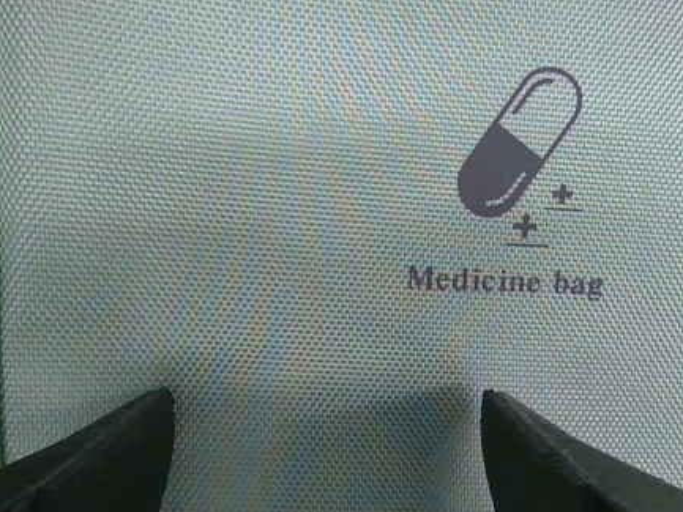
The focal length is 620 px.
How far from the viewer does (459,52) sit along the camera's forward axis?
15.1 centimetres

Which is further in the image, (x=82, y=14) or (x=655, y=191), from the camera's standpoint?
(x=655, y=191)

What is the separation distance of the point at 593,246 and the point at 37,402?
5.46 inches

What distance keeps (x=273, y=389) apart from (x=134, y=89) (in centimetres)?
7.5

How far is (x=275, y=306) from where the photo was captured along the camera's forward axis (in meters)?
0.146

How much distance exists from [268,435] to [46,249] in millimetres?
65

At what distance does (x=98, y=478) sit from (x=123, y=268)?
0.051 meters

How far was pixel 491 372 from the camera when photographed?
156mm

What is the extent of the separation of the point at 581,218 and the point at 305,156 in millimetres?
72

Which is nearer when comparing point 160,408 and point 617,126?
point 160,408

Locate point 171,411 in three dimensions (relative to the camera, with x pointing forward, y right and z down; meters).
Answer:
(0.143, -0.040, 0.037)

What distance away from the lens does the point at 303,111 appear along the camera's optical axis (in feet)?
0.478

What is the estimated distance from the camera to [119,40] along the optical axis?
13.8 cm

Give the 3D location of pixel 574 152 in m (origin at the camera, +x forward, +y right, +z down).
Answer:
(0.155, 0.059, -0.026)

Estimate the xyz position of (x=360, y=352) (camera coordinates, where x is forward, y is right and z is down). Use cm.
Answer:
(14.9, 0.5, 2.4)

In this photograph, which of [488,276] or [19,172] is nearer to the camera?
[19,172]

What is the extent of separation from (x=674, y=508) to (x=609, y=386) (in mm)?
90

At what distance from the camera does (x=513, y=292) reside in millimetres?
156

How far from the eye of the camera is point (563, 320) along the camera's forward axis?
15.8 cm

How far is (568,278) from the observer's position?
0.515 feet

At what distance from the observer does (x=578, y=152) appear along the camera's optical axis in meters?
0.156
